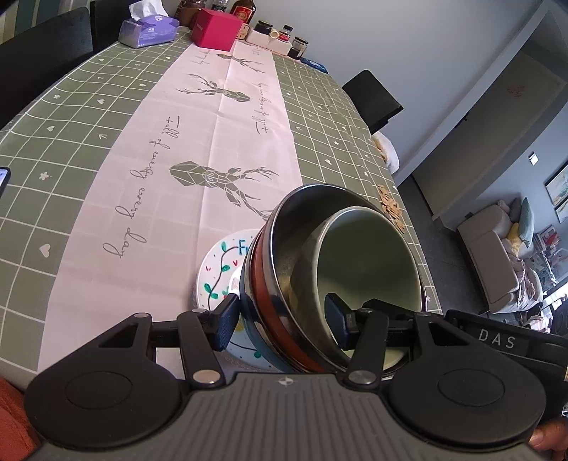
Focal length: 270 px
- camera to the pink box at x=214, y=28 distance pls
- around 23.4 inches
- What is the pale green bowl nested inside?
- A shiny metal bowl
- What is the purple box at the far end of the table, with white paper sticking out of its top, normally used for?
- It holds tissues and dispenses them one at a time.
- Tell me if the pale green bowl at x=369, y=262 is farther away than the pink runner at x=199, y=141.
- no
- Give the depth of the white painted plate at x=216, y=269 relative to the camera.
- around 9.5 inches
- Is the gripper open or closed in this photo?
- Closed on the bowls
